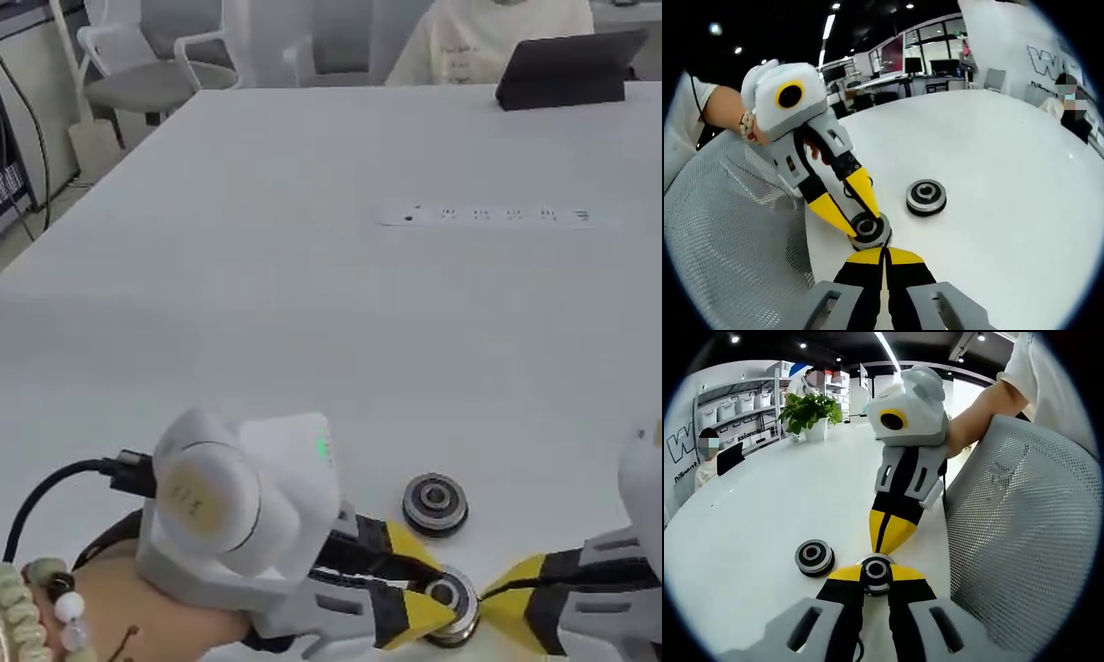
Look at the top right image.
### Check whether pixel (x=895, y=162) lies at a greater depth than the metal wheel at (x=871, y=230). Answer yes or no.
Yes

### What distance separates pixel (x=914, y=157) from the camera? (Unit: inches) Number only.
9.0

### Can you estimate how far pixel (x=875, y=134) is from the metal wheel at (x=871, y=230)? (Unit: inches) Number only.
10.0

